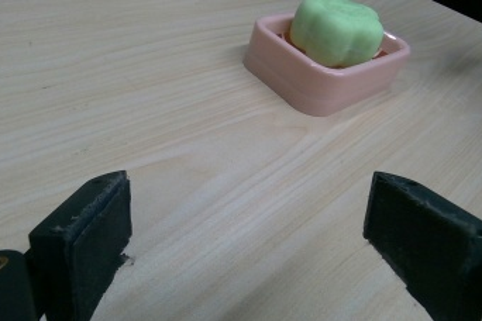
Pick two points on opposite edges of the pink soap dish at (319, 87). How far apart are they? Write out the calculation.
True size ≈ 12.2 cm
Edges: (246, 54), (390, 81)
Apparent size = sqrt((390 - 246)^2 + (81 - 54)^2) = 147 px
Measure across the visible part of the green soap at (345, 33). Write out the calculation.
True size ≈ 6.4 cm
Edges: (291, 33), (382, 33)
Apparent size = 382 - 291 = 91 px
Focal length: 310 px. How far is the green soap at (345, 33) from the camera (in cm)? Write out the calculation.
Distance = focal length * true size / apparent size = 310 * 6.4 / 91 = 21.8 cm
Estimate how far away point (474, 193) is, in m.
0.197
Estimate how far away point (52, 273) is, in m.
0.062
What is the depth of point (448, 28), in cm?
39.9
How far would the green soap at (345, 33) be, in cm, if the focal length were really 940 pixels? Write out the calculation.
Distance = focal length * true size / apparent size = 940 * 6.4 / 91 = 66.1 cm
